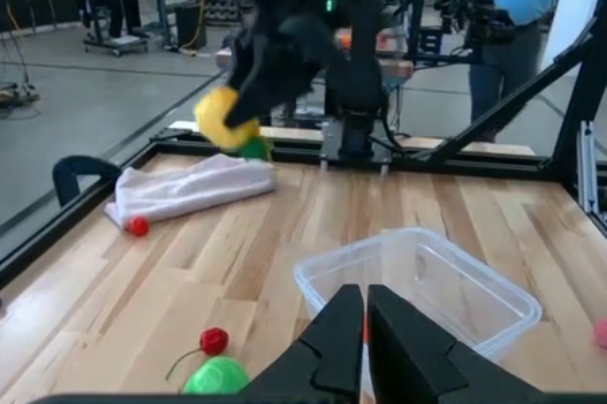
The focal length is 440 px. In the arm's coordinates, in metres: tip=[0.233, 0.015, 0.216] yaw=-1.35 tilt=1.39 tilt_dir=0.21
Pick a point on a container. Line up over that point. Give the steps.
Container: pixel (407, 260)
Where the gripper would land: below the image
Gap right in the image ≈ 0.083 m
Gap up in the image ≈ 0.326 m
Image right, in the arm's axes = (cos(yaw), sin(yaw)) = (cos(-1.35), sin(-1.35)) = (0.219, -0.976)
Image up, in the arm's axes = (-sin(yaw), cos(yaw)) = (0.976, 0.219)
Move = gap right × image right + gap up × image up = 0.083 × (0.219, -0.976) + 0.326 × (0.976, 0.219) = (0.336, -0.010) m
Goal = tip + move = (0.233, 0.015) + (0.336, -0.010) = (0.569, 0.005) m
Distance to move = √(0.336² + (-0.010)²) = 0.336 m
Already lined up (within 0.02 m)? 0.336 ≥ 0.02, so no
